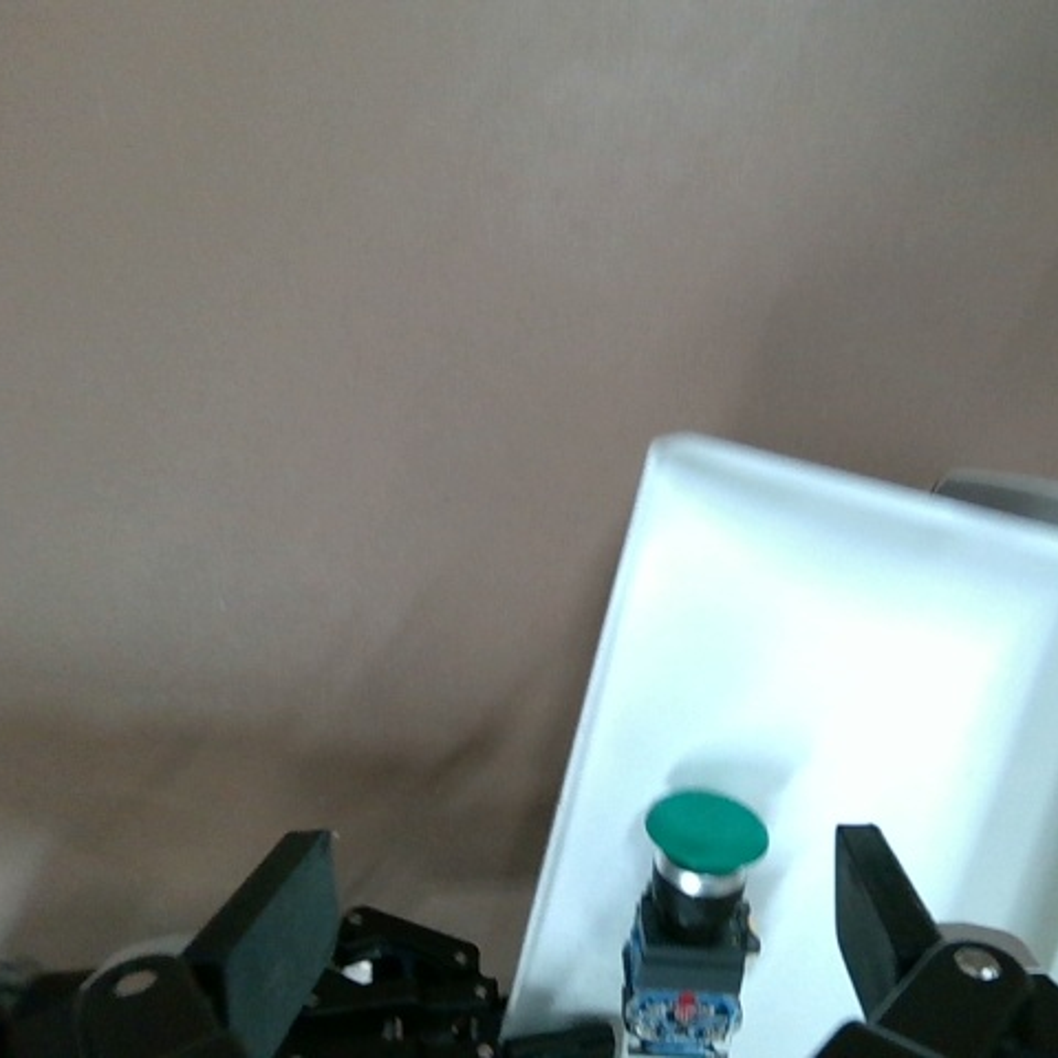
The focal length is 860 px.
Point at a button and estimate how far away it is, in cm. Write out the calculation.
Position in the image: (702, 838)
Opposite edges: (647, 816), (766, 849)
Span in the image = √((766 − 647)² + (849 − 816)²) = 123 px
True span ≈ 3.5 cm
Depth = focal length × true span ÷ span in the image = 860 × 3.5 ÷ 123 = 24.5 cm
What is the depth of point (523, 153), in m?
0.321
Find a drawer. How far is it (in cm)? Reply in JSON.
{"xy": [580, 915], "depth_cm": 26.4}
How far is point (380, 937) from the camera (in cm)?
27.7
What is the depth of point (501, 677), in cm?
35.7
